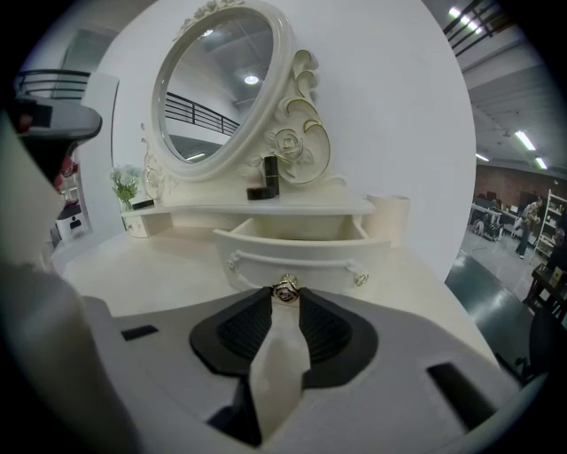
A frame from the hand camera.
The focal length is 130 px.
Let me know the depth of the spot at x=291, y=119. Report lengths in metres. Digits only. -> 0.233
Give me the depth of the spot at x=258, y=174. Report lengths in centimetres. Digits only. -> 25.1
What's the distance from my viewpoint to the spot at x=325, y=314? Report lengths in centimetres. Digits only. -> 7.2
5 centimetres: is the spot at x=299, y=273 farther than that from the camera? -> yes
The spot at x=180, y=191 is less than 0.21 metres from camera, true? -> no
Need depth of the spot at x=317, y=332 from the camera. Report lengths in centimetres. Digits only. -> 7.7
